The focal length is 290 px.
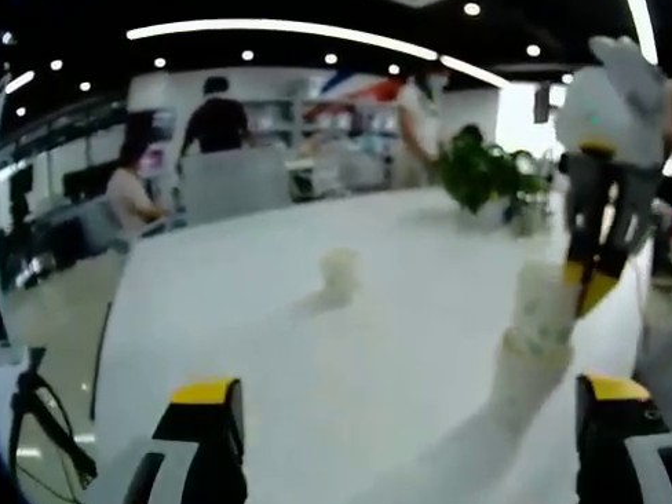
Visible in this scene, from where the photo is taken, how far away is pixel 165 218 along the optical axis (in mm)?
1916

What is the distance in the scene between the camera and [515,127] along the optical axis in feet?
15.881

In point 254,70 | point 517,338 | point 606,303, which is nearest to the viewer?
point 517,338

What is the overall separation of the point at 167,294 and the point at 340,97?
18.492ft

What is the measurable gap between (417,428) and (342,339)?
0.590ft

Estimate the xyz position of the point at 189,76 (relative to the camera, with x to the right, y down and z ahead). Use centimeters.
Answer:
(-265.2, -285.7, 385.1)

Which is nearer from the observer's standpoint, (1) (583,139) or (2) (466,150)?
(1) (583,139)

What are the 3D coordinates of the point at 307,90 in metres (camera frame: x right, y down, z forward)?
(-0.669, -3.004, 4.933)

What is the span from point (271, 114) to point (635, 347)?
543.7cm

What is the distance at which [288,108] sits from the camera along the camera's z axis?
4.865 meters

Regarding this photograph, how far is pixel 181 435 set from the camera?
0.216 ft

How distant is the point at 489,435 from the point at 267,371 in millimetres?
276

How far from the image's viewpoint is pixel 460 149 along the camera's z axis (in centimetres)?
79.7

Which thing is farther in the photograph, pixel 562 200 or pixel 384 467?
pixel 562 200

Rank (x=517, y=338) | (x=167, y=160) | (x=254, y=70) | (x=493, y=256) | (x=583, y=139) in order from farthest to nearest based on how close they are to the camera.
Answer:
(x=254, y=70) → (x=167, y=160) → (x=493, y=256) → (x=517, y=338) → (x=583, y=139)

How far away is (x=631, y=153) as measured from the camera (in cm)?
9.4

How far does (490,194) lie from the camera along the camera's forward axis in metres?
0.799

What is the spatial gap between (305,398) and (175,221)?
6.794 feet

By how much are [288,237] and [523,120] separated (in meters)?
6.015

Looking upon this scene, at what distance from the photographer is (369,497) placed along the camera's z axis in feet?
0.623

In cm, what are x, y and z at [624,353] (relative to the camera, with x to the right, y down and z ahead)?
(43.3, 16.2, 26.7)

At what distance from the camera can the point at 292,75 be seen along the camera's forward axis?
471.2cm
